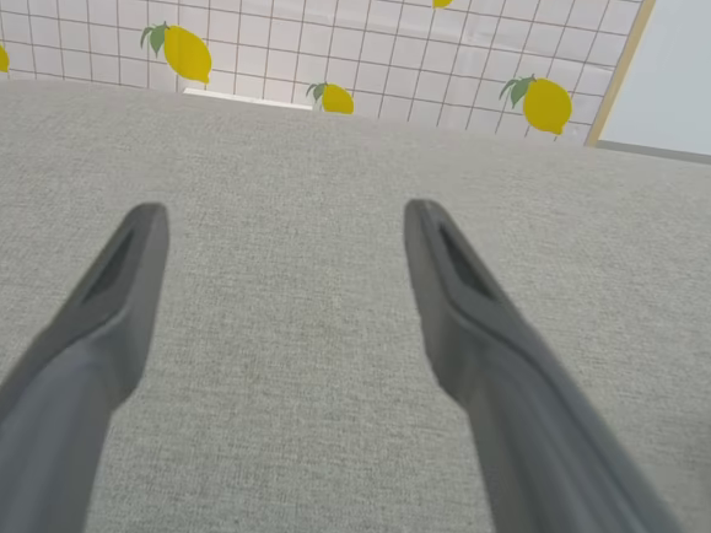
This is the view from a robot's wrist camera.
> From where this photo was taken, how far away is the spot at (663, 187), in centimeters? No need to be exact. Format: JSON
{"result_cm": 45}
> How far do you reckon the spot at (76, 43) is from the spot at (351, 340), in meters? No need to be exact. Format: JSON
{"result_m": 0.85}
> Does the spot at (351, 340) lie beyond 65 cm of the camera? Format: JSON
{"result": false}
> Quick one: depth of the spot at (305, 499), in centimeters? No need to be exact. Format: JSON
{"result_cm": 22}
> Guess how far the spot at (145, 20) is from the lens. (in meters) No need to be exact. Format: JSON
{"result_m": 0.86}
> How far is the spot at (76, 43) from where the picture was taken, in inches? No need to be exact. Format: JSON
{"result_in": 35}
